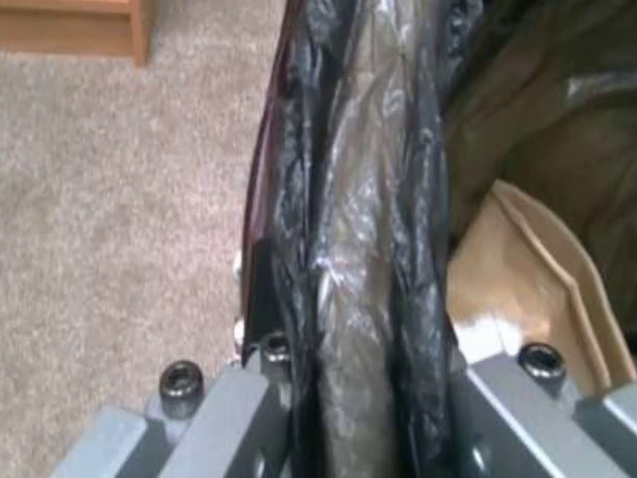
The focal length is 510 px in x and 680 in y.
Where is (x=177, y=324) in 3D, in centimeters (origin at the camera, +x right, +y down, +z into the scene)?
(-12.7, 5.7, 45.9)

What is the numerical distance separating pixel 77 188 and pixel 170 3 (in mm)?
296

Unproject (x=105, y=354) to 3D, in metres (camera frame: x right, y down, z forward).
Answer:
(-0.182, 0.074, 0.433)

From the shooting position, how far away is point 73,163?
1.767ft

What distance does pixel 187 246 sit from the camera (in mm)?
505

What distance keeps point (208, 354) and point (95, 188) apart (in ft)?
0.640

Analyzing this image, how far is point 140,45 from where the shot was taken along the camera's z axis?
0.622 metres

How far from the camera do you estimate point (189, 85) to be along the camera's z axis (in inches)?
25.01

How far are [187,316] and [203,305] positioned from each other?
17mm

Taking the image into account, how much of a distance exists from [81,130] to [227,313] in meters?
0.251

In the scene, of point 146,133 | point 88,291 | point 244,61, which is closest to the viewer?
point 88,291

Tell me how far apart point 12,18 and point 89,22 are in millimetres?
92

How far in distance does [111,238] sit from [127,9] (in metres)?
0.232

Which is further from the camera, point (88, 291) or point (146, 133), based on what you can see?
point (146, 133)

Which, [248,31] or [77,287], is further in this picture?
[248,31]

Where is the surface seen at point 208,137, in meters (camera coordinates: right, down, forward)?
(-0.127, -0.088, 0.588)

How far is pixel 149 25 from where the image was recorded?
0.663 metres

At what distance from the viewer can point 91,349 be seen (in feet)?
1.422

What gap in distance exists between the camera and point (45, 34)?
61.1cm

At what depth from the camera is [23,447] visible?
384mm

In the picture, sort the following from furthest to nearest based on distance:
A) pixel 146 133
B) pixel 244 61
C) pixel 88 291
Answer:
pixel 244 61
pixel 146 133
pixel 88 291

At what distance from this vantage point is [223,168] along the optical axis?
1.860ft

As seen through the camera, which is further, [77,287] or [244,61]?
[244,61]
